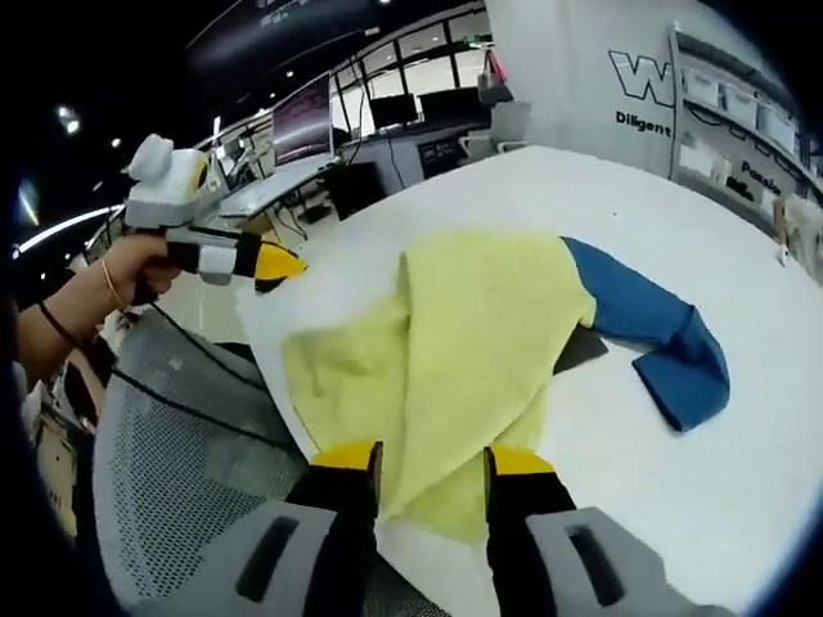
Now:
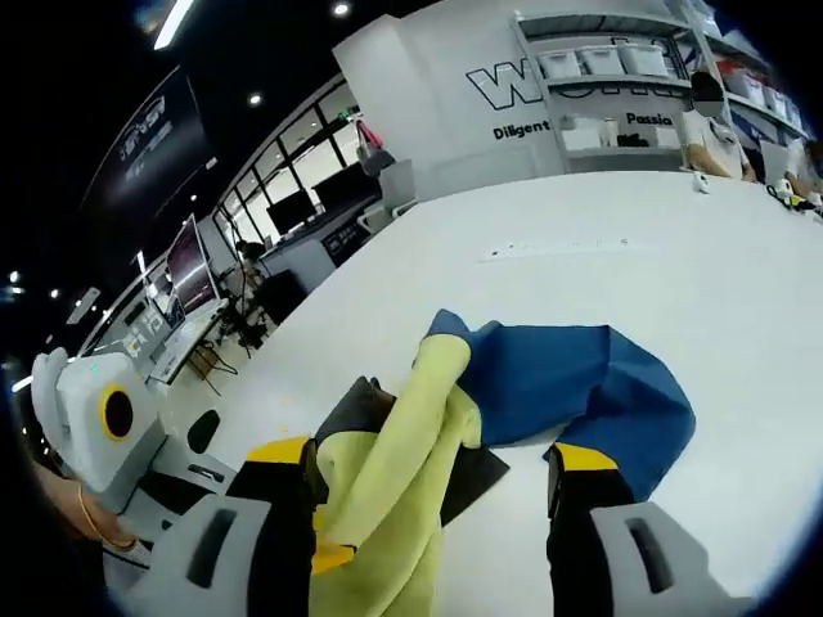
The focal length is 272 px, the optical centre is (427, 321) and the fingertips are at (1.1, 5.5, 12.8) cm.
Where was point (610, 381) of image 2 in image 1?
[689, 333]
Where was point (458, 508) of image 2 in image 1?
[566, 367]
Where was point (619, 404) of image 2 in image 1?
[690, 351]
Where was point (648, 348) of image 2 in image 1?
[714, 335]
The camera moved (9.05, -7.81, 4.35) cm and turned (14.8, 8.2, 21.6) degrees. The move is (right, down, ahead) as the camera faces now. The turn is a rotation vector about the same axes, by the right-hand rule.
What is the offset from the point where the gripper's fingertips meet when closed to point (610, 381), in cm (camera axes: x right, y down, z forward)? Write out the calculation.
Same point in image 1: (689, 333)
Lens distortion: too large to triangulate
Estimated depth ~ 17.3 cm
Right of the camera ~ 14.2 cm
Down from the camera ~ 4.7 cm
Offset = (right, down, depth) - fingertips = (14.2, 4.7, 17.3) - (1.1, 5.5, 12.8) = (13.1, -0.8, 4.5) cm
Between the fingers? no
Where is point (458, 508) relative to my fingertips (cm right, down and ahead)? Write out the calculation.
Same point in image 1: (566, 367)
Lens distortion: too large to triangulate
Estimated depth ~ 16.6 cm
Right of the camera ~ 2.3 cm
Down from the camera ~ 13.9 cm
Offset = (right, down, depth) - fingertips = (2.3, 13.9, 16.6) - (1.1, 5.5, 12.8) = (1.2, 8.4, 3.8) cm
Between the fingers? no
